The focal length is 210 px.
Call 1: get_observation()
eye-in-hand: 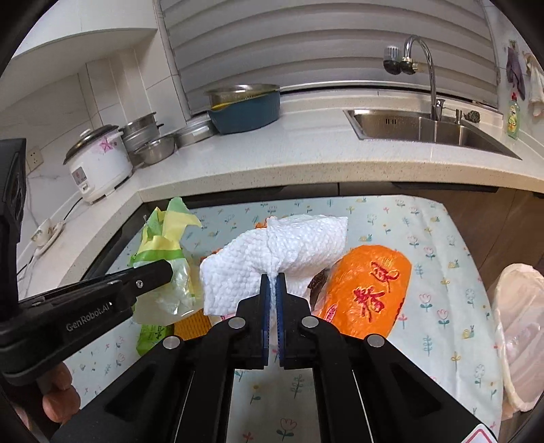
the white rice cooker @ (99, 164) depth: 0.49 m
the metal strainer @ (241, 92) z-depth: 0.56 m
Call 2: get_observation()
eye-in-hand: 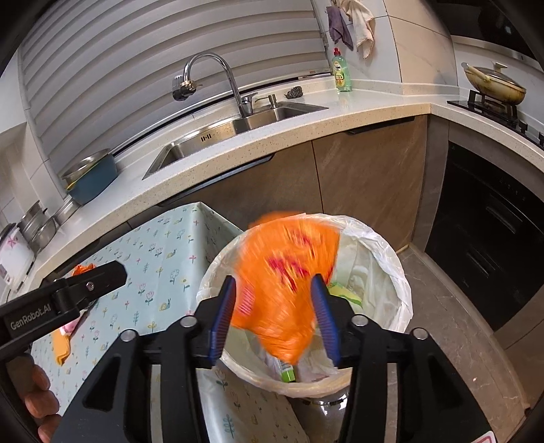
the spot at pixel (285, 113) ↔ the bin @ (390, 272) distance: 0.78 m
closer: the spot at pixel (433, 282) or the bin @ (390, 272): The bin @ (390, 272)
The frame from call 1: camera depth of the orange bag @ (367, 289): 0.18 m
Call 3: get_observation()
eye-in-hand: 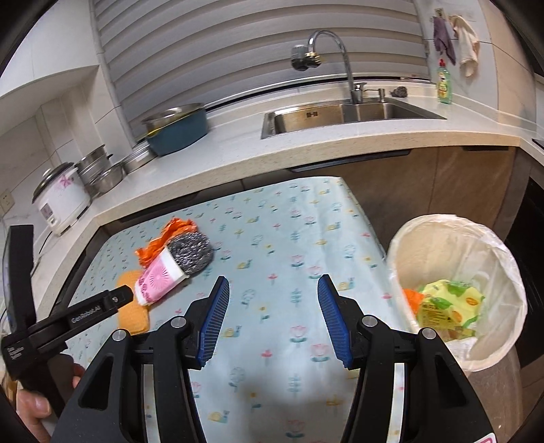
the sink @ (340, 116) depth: 0.77 m
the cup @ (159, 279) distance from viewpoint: 0.26 m
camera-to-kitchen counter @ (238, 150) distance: 0.47 m
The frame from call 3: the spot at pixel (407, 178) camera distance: 0.45 m
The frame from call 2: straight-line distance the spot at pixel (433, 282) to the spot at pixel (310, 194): 0.81 m
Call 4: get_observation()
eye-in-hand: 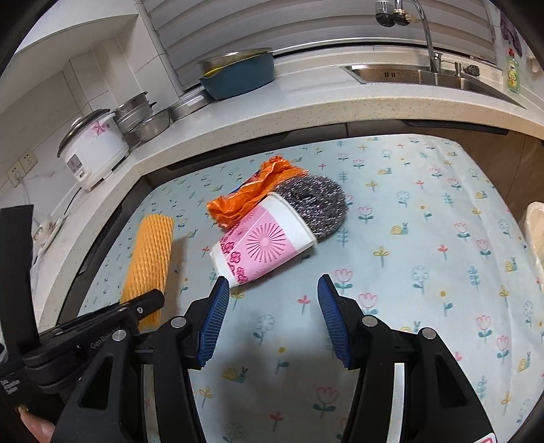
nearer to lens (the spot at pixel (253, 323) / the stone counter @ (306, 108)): The spot at pixel (253, 323)
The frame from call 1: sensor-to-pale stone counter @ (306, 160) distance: 0.36 m
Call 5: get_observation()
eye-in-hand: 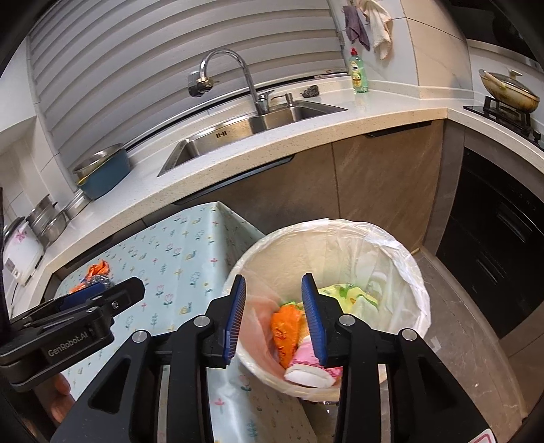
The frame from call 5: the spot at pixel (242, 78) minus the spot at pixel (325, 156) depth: 0.31 m
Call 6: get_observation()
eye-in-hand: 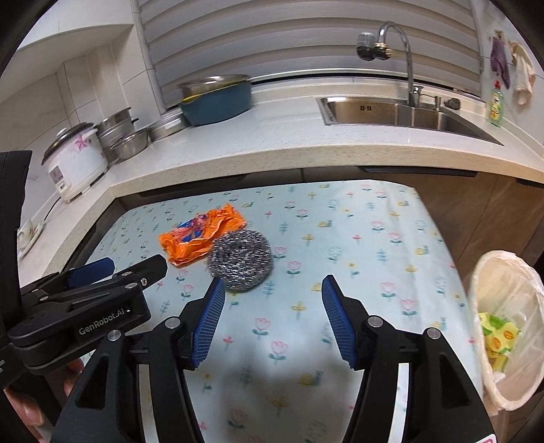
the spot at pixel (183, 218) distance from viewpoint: 0.36 m
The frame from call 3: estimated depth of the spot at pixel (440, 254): 0.30 m
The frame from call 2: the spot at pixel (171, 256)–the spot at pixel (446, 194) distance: 0.92 m
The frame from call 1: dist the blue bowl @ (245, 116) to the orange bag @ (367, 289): 0.62 m
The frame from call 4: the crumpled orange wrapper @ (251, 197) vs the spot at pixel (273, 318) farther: The crumpled orange wrapper @ (251, 197)
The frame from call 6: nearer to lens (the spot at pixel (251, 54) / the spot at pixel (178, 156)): The spot at pixel (178, 156)
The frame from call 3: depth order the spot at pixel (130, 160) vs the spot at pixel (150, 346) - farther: The spot at pixel (130, 160)
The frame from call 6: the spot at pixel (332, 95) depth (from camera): 0.70 m
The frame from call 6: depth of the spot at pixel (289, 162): 0.35 m
